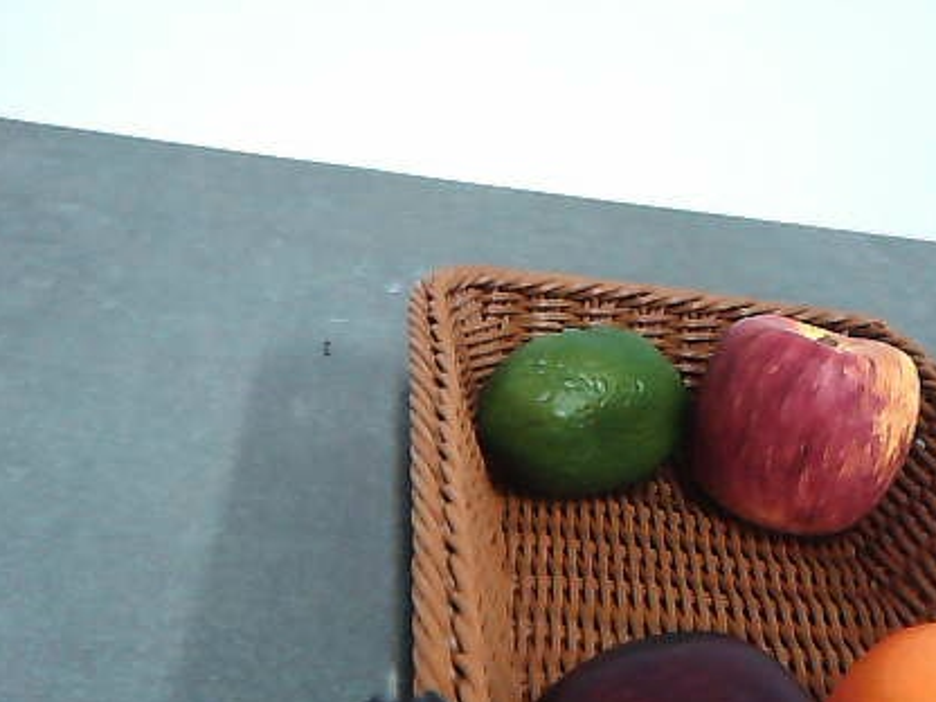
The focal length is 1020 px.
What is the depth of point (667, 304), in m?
0.401
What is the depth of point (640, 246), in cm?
65.2
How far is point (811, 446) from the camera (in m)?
0.328
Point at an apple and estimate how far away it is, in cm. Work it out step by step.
Location: (806, 412)
Opposite edges: (777, 530), (826, 331)
Span in the image = sqrt((826 - 777)^2 + (530 - 331)^2) = 205 px
Real span: about 6.8 cm
Depth = focal length * real span / span in the image = 1020 * 6.8 / 205 = 33.8 cm
